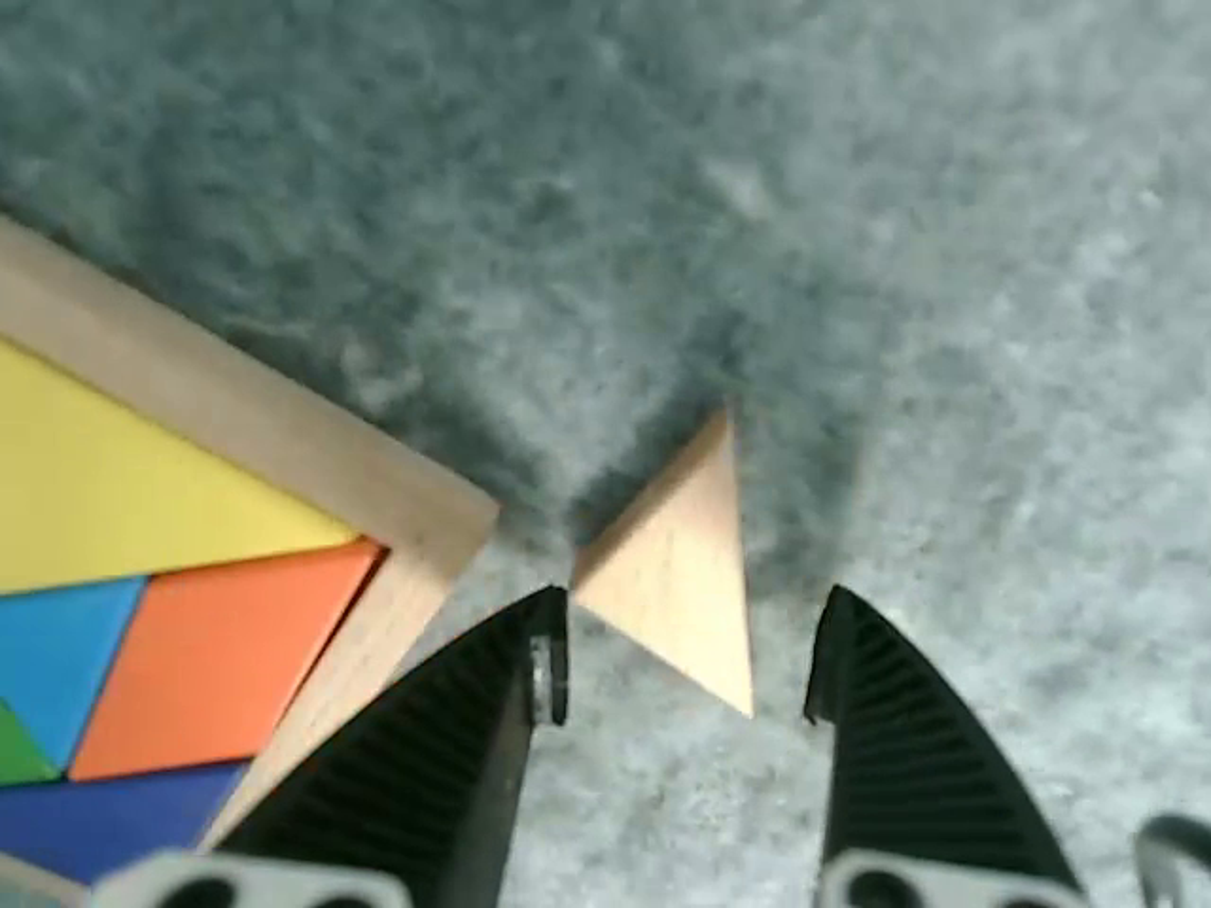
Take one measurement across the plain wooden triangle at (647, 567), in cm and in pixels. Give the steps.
Actual size ~ 2.4 cm
Edge pixels: (576, 573), (742, 561)
Apparent size = sqrt((742 - 576)**2 + (573 - 561)**2) = 166 px
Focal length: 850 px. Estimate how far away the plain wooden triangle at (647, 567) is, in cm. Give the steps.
Distance from the camera = focal length * actual size / apparent size = 850 * 2.4 / 166 = 12.3 cm
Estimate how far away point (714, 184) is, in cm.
10.0
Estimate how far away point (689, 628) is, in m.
0.121
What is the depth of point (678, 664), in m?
0.125
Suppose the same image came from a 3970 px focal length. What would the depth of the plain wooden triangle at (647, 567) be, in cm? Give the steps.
Distance from the camera = focal length * actual size / apparent size = 3970 * 2.4 / 166 = 57.4 cm
